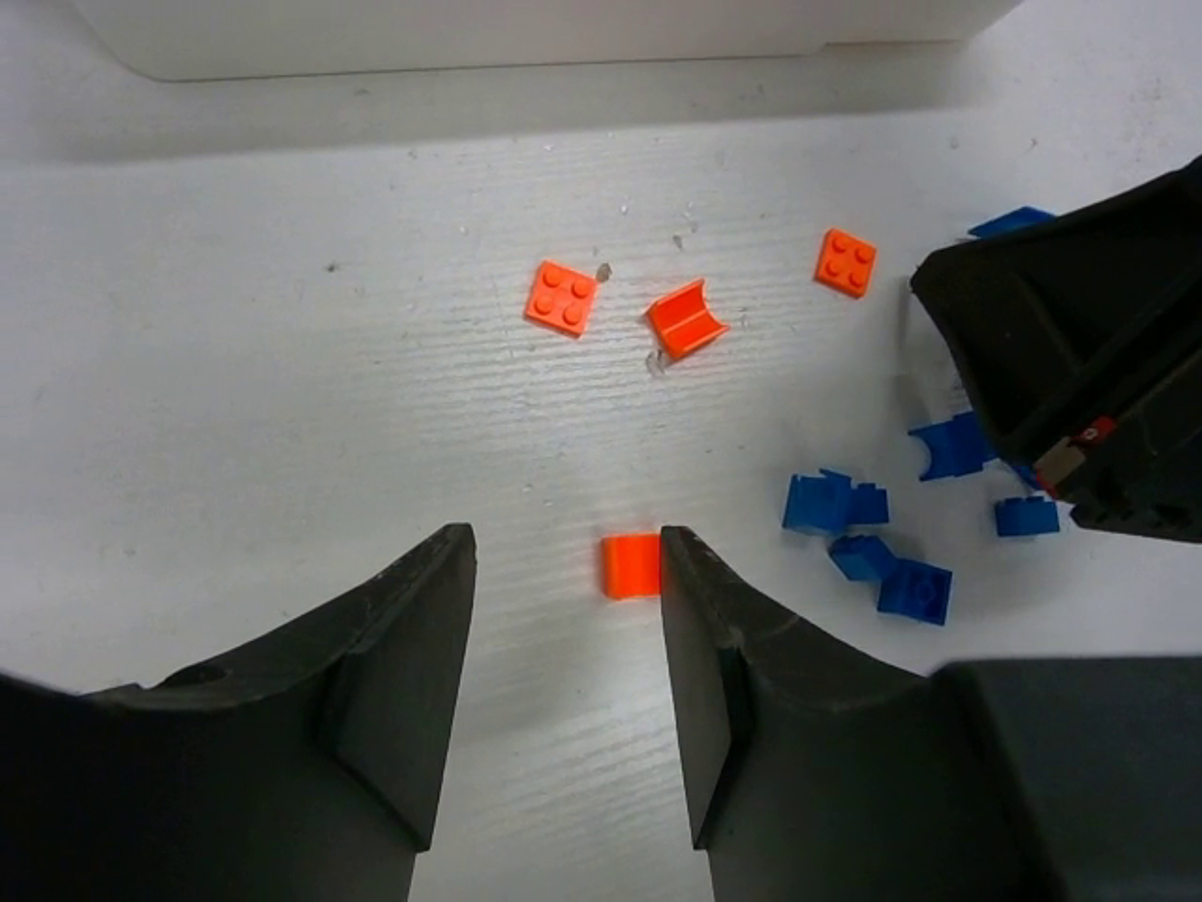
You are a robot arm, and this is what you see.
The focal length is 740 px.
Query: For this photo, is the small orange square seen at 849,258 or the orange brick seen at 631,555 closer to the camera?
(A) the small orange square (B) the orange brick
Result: (B)
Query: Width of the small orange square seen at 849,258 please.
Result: 16mm
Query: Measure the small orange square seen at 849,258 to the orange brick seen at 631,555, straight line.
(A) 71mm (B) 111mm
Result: (B)
